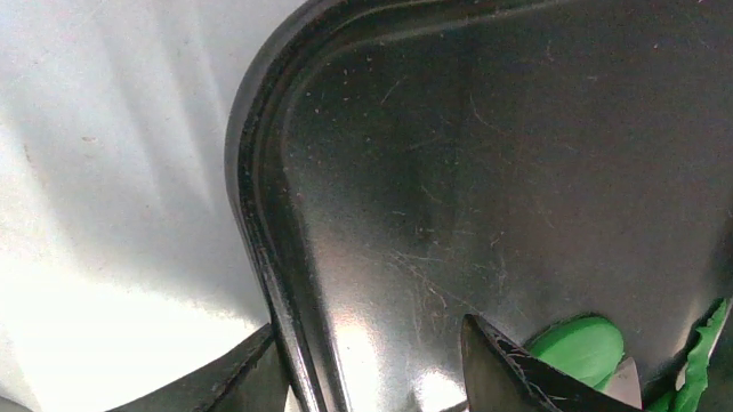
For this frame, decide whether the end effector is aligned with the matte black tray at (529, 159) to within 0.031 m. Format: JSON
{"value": false}

